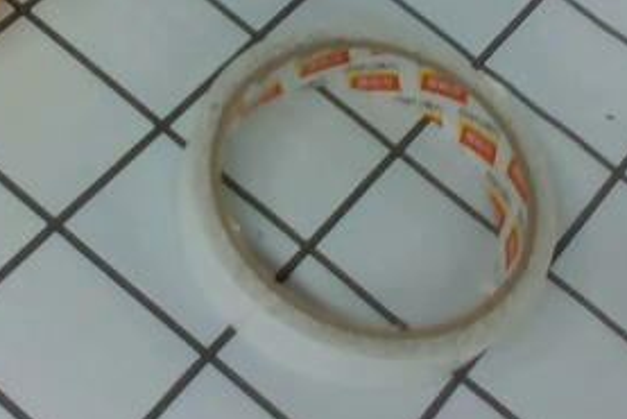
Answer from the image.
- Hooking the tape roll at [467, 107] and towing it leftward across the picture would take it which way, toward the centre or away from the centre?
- toward the centre
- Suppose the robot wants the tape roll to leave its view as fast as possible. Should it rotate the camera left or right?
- left
